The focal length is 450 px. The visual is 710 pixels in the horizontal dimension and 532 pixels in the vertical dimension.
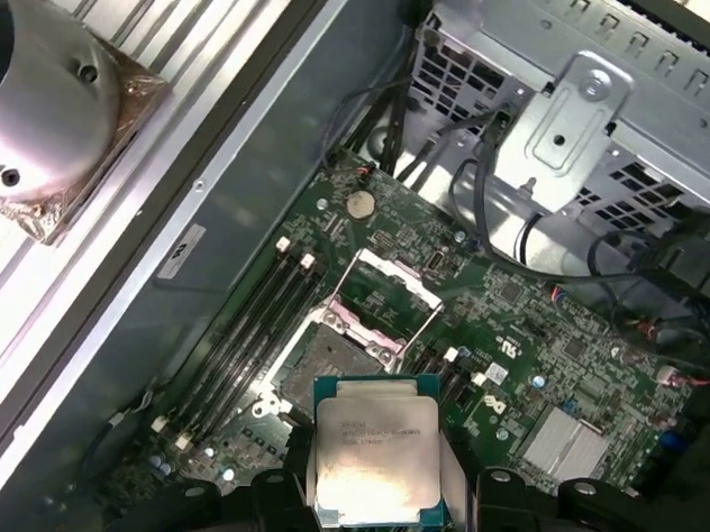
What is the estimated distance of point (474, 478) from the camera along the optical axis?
11.3 cm

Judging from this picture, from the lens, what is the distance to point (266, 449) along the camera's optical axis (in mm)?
305

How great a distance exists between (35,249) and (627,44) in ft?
1.40

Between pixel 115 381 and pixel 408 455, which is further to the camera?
pixel 115 381

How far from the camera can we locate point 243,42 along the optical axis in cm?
35.6

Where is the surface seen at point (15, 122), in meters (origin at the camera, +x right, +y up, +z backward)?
(-0.217, 0.091, -0.282)

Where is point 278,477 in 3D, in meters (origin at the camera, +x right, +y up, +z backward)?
(-0.019, -0.052, -0.109)

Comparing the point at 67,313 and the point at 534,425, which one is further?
the point at 534,425

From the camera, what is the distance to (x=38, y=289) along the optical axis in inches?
13.49

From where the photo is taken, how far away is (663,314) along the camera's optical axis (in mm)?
298

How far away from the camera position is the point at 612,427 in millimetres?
306

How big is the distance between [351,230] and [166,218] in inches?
6.49

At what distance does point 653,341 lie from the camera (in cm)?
30.4

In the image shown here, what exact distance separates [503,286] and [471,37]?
0.16 metres

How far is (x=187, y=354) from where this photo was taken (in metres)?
0.31

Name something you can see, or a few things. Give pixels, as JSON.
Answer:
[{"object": "cpu cover", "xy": [401, 277]}]

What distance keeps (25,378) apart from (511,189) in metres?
0.24

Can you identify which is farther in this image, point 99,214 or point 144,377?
point 99,214
